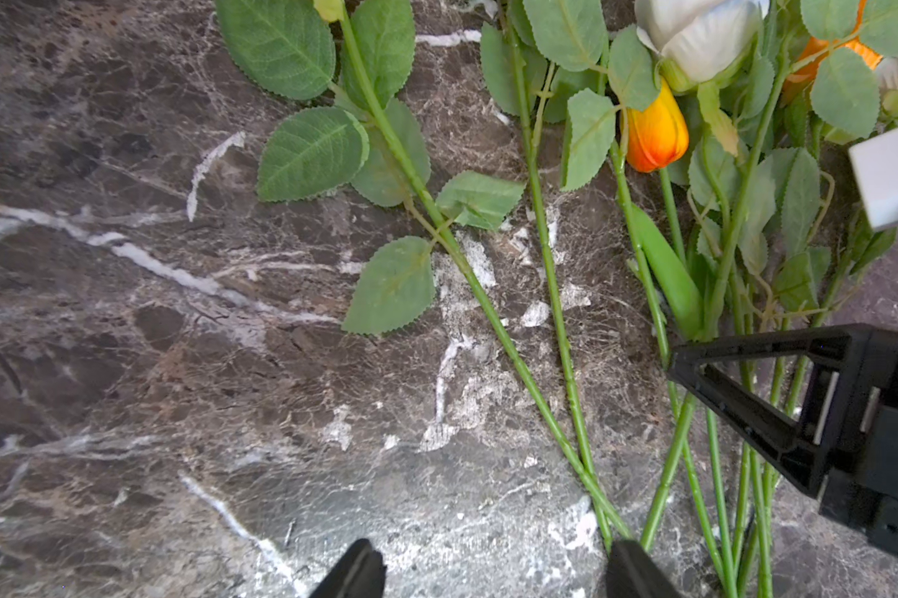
The hand-frame displacement from the fingertips to the tulip bud at (x=660, y=138) is 8.6 centimeters to the right, 7.1 centimeters up and 17.3 centimeters forward.
The gripper is lined up with the big leaf at (x=395, y=288) once it moves 4.7 centimeters to the left and 1.4 centimeters up.
Counting only the direction the gripper points, the big leaf at (x=395, y=288) is ahead of the jaw tips by 12.0 centimeters.
